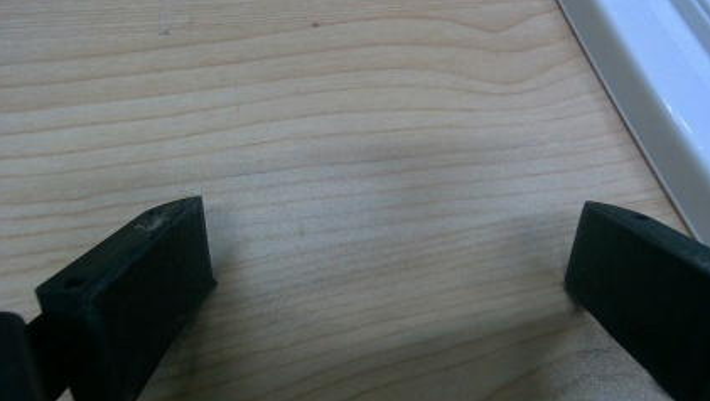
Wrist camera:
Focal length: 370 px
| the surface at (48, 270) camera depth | 4 inches |
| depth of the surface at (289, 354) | 3 inches |
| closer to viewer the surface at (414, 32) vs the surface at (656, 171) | the surface at (656, 171) |
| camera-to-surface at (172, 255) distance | 3 inches |
